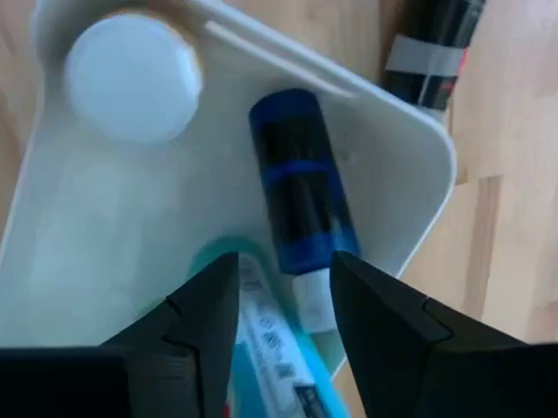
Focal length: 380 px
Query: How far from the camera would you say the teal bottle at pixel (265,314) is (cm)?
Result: 14.4 cm
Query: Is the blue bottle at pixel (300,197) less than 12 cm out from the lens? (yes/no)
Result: no
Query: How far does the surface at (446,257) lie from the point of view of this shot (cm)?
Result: 26.6 cm
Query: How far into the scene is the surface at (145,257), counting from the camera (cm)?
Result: 19.9 cm
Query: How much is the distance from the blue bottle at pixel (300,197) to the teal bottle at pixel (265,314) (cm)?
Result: 4.7 cm
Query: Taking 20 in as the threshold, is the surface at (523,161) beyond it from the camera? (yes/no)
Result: no
